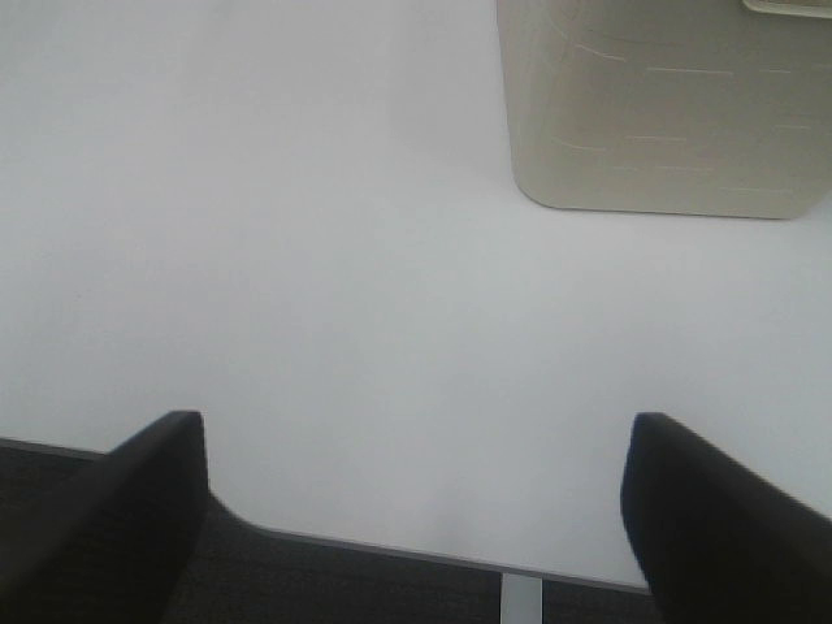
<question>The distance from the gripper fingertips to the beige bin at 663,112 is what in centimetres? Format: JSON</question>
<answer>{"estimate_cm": 30.3}</answer>
